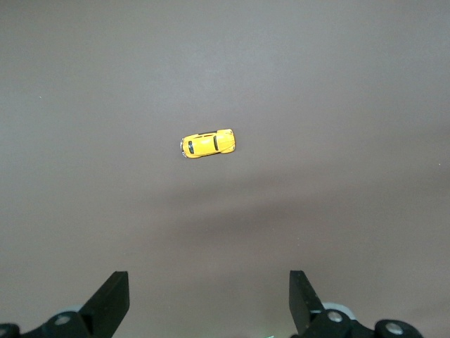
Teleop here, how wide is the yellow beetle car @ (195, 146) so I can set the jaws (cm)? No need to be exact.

Roughly 4 cm.

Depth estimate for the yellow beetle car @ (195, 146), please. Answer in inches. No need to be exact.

Roughly 21 in.

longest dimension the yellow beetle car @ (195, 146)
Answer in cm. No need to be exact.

Roughly 11 cm.

